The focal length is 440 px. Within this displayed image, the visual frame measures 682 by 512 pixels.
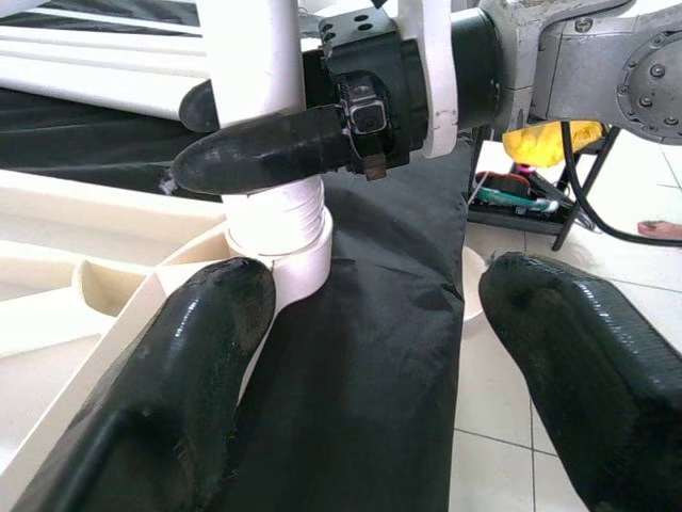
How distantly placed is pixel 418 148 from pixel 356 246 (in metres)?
0.130

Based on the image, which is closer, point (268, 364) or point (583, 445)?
point (583, 445)

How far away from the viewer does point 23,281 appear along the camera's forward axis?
0.748 feet

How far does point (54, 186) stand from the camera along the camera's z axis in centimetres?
27.4

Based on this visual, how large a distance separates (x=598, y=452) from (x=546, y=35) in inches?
5.40

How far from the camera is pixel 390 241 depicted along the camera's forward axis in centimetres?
30.1

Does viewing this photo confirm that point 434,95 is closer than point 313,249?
Yes

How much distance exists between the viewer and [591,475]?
69mm

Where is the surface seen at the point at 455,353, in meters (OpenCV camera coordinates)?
(0.060, 0.053, 0.238)

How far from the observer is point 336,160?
0.157 meters

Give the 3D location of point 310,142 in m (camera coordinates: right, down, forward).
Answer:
(-0.012, -0.040, 0.151)

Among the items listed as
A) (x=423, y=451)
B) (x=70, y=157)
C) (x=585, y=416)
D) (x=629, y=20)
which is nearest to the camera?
(x=585, y=416)

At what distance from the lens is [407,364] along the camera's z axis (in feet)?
0.736

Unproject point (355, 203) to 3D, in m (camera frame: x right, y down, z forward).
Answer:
(0.007, -0.039, 0.324)

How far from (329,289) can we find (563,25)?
172 mm

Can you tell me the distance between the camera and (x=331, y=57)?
14.9 cm

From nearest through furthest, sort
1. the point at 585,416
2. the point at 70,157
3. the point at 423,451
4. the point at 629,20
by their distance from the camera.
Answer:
the point at 585,416 < the point at 629,20 < the point at 423,451 < the point at 70,157

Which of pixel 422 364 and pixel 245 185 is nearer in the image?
pixel 245 185

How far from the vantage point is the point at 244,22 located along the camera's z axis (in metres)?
0.146

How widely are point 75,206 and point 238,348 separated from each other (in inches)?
9.80

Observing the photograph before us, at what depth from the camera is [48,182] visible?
0.276m

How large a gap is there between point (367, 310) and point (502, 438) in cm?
74.3

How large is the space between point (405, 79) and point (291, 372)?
14.6cm
